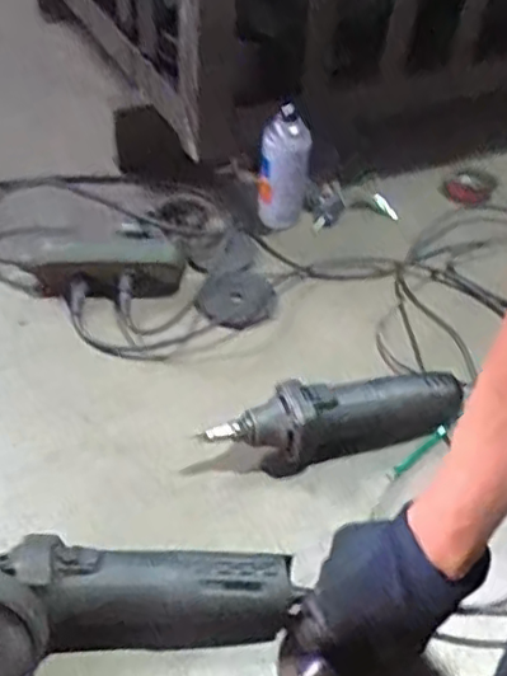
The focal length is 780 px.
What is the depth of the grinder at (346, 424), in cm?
77.8
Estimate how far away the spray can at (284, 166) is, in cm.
100.2
